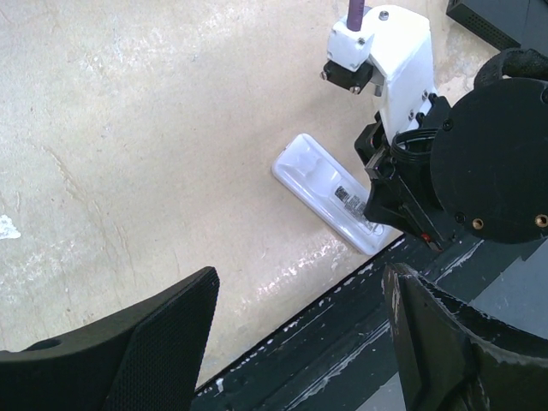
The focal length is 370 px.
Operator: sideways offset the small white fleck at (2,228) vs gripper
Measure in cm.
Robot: 21.5 centimetres to the left.
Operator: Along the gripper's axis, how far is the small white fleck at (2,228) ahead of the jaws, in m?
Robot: Around 0.077 metres.
